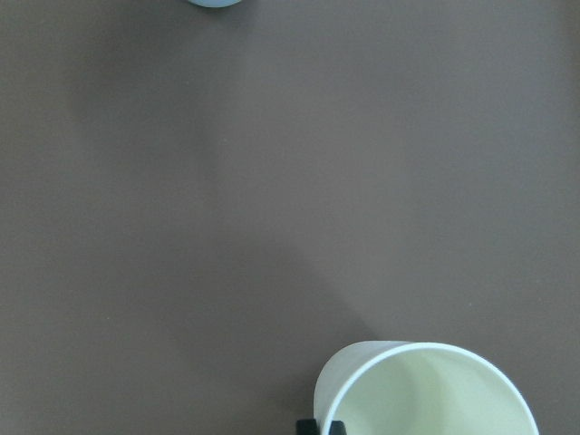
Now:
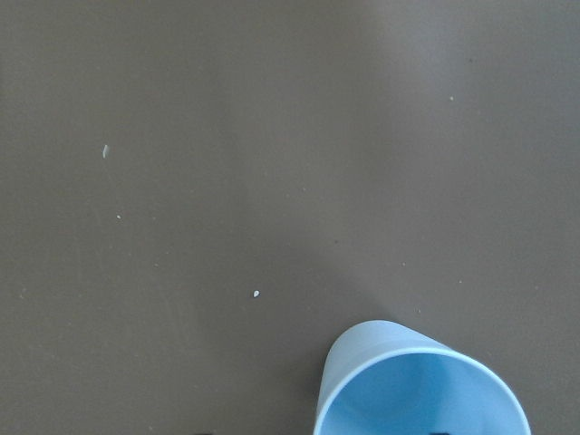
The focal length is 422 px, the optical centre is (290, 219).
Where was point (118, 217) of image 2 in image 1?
out of view
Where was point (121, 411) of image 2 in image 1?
out of view
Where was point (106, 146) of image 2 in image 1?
out of view
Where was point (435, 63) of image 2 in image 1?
out of view
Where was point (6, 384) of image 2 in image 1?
out of view
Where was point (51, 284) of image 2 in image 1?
out of view
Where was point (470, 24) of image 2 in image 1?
out of view
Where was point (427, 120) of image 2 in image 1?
out of view
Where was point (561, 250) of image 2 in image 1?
out of view
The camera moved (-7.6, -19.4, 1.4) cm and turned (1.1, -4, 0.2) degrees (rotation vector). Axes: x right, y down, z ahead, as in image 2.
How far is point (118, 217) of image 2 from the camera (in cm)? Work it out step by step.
Same point in image 1: out of view, so can't triangulate
Depth by eye: about 21.4 cm
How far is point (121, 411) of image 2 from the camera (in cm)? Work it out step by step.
Same point in image 1: out of view, so can't triangulate
Depth by eye: about 21.5 cm
